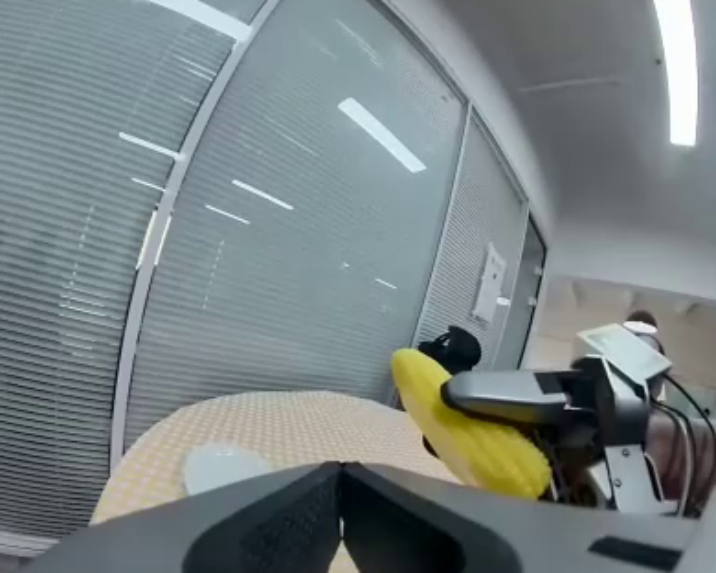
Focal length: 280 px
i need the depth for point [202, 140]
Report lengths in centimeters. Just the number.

64

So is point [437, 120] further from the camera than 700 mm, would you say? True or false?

true

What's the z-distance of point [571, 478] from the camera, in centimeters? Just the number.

14

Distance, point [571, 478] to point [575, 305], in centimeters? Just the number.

323

